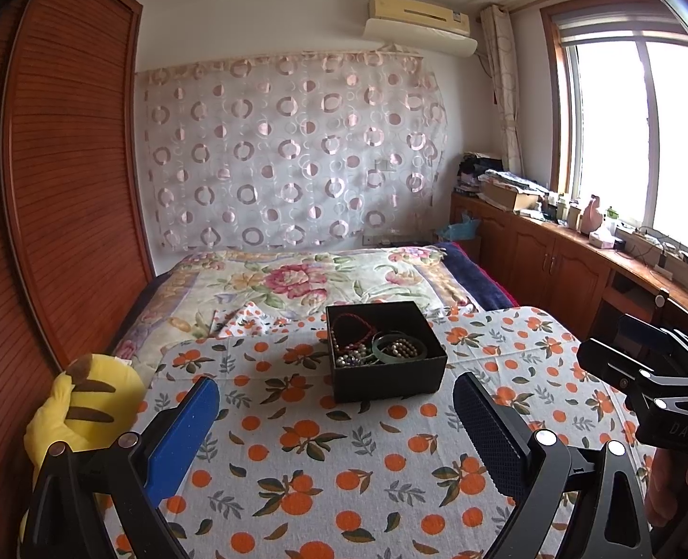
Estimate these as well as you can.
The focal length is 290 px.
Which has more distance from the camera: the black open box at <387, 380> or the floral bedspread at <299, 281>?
floral bedspread

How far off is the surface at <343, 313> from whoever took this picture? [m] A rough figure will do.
0.40

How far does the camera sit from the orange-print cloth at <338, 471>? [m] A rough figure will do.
0.23

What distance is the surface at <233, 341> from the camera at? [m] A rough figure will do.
0.41

